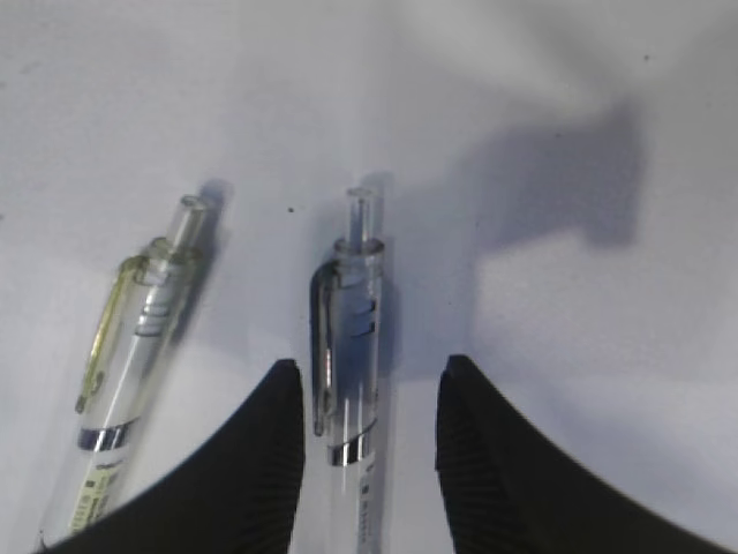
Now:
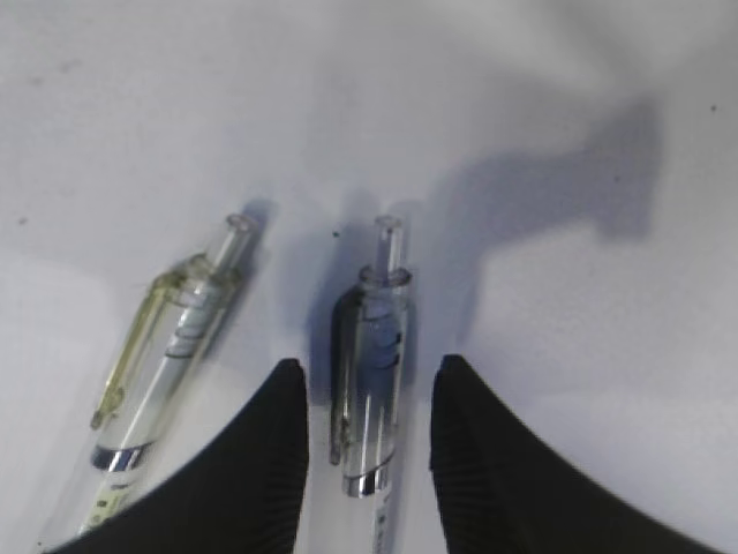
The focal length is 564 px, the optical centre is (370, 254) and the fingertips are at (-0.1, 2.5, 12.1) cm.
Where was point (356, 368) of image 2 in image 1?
[334, 338]
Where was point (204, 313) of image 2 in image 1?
[168, 291]
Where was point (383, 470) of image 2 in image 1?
[365, 438]
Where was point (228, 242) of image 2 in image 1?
[185, 222]
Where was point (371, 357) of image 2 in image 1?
[347, 325]
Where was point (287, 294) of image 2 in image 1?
[254, 271]
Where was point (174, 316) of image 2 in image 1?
[140, 296]
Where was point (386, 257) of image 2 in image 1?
[360, 228]
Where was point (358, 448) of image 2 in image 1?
[339, 417]
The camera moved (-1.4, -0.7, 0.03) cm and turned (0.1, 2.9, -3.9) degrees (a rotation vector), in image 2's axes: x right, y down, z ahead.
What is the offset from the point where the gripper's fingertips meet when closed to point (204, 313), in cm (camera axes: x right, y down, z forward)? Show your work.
Same point in image 1: (168, 291)
Lens distortion: small
With the camera's turn undone = (168, 291) rotated by (-0.1, -2.9, 3.9) degrees = (133, 278)
Parallax in x = 133 - 204 = -71 px
Pixels from centre = 133 - 370 = -237 px
Depth = (focal length * move right - pixels from centre * move ahead) / parallax = (564 * (-1.4) - (-237) * 0.03) / (-71) = (-789.6 - (-7.11)) / (-71) = -782.49 / (-71) = 11.0 cm
Right of the camera = (x - centre x) * depth / focal length = (204 - 370) * 11.0 / 564 = -3.2 cm
Down from the camera = (y - centre y) * depth / focal length = (313 - 254) * 11.0 / 564 = 1.2 cm
Offset = (right, down, depth) - fingertips = (-3.2, 1.2, 11.0) - (-0.1, 2.5, 12.1) = (-3.1, -1.3, -1.1) cm
Between the fingers? maybe
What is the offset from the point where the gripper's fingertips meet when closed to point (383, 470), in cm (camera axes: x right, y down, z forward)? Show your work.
Same point in image 1: (365, 438)
Lens distortion: small
With the camera's turn undone = (365, 438) rotated by (-0.1, -2.9, 3.9) degrees = (324, 438)
Parallax in x = 324 - 383 = -59 px
Pixels from centre = 324 - 370 = -46 px
Depth = (focal length * move right - pixels from centre * move ahead) / parallax = (564 * (-1.4) - (-46) * 0.03) / (-59) = (-789.6 - (-1.38)) / (-59) = -788.22 / (-59) = 13.4 cm
Right of the camera = (x - centre x) * depth / focal length = (383 - 370) * 13.4 / 564 = 0.3 cm
Down from the camera = (y - centre y) * depth / focal length = (470 - 254) * 13.4 / 564 = 5.1 cm
Offset = (right, down, depth) - fingertips = (0.3, 5.1, 13.4) - (-0.1, 2.5, 12.1) = (0.4, 2.6, 1.3) cm
Between the fingers? no
